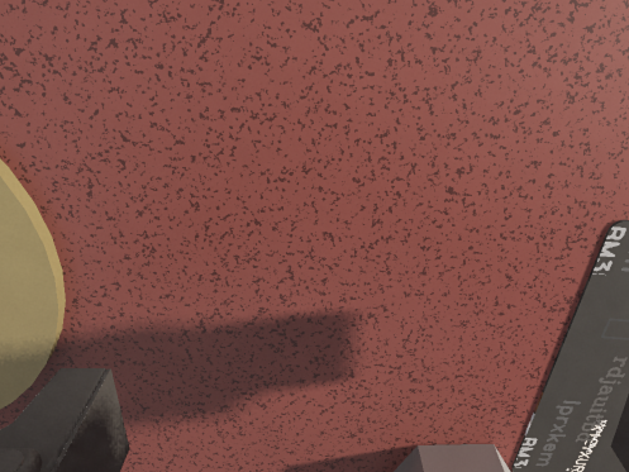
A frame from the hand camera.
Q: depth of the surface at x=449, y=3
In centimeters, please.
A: 9.7 cm
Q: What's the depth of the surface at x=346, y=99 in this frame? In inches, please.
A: 4.1 in
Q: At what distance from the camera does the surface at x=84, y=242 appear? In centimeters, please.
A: 11.9 cm
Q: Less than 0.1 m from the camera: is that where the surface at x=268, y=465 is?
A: Nope
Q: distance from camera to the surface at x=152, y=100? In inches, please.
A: 4.1 in
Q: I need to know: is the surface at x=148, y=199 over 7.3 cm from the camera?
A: Yep
